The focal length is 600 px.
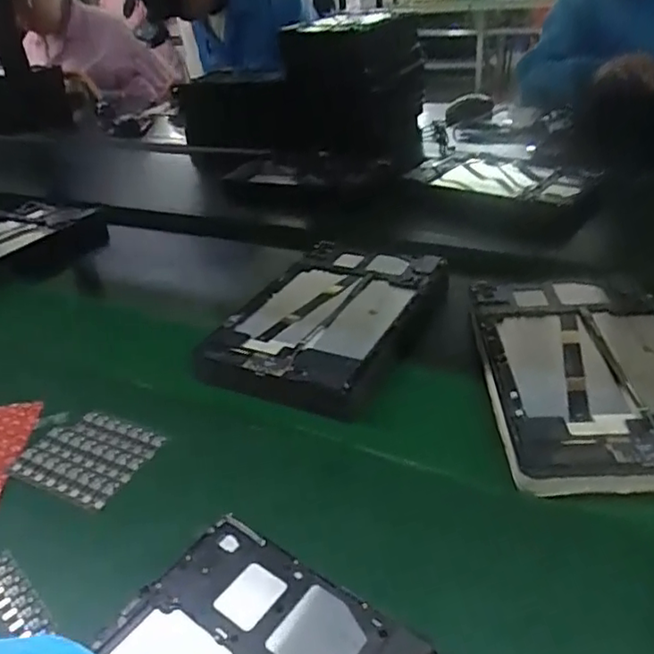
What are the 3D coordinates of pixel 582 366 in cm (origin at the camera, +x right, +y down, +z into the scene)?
(19.1, 3.0, 45.2)

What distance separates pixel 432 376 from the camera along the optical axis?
0.475 m

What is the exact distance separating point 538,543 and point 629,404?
0.411 ft

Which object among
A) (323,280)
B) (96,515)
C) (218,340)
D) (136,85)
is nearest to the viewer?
(96,515)

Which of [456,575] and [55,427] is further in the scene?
[55,427]

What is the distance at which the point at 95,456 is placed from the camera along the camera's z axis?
44.0cm

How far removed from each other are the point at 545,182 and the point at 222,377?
51.6 cm

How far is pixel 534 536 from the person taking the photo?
1.275 ft

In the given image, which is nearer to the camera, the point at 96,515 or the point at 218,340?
the point at 96,515

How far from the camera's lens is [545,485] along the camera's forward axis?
0.377m

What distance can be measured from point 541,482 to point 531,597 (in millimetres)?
79

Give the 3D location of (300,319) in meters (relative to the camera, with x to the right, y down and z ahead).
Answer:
(-0.024, -0.007, 0.538)

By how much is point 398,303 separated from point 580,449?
0.220m

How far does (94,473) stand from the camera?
1.394 ft

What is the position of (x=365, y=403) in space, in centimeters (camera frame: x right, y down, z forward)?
(2.9, 5.7, 45.3)

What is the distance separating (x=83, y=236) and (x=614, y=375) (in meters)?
0.693

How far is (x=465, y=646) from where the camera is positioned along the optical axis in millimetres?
396

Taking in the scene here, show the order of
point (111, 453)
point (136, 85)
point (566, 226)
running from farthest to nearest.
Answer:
point (136, 85), point (566, 226), point (111, 453)

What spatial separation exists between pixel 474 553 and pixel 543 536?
46mm

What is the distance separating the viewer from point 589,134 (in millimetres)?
1008

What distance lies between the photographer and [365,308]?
54.9 cm

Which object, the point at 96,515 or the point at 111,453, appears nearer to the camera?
the point at 96,515

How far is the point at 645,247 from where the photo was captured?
92.2 cm
